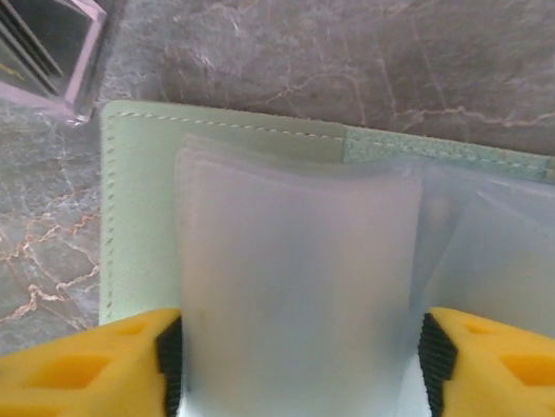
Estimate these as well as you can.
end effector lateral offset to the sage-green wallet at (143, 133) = left: 1.7 in
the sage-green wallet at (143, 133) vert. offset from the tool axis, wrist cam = up: 1.3 in
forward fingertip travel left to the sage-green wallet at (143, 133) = 1.5 in
